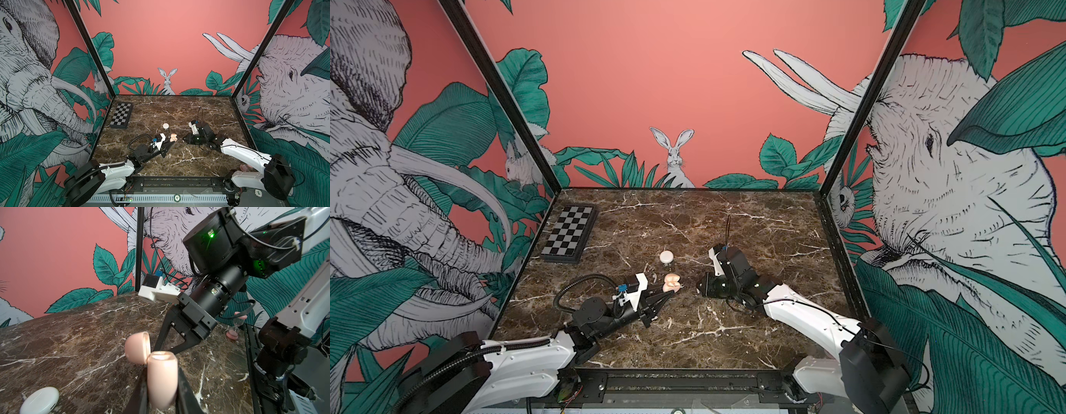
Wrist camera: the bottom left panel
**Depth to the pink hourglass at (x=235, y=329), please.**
Approximately 484 millimeters

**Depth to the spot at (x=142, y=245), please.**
Approximately 810 millimeters

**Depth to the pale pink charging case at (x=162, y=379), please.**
Approximately 69 millimeters

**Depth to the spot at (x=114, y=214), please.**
Approximately 622 millimeters

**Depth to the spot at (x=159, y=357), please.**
Approximately 75 millimeters

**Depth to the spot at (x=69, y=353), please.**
Approximately 321 millimeters

